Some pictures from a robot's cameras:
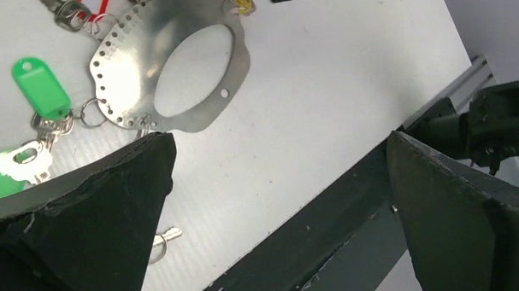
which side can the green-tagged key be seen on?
left
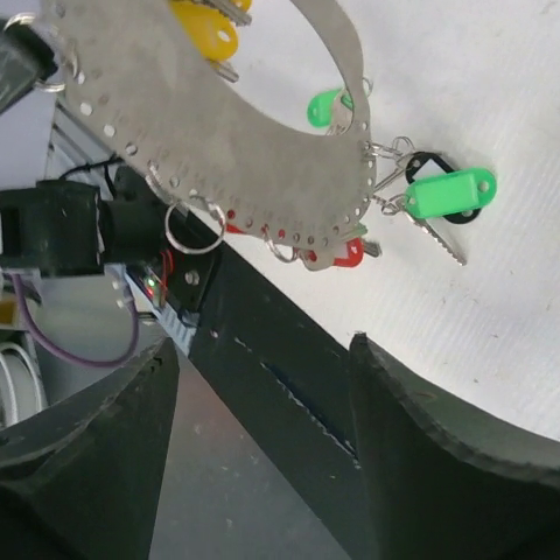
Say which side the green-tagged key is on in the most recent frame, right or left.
right
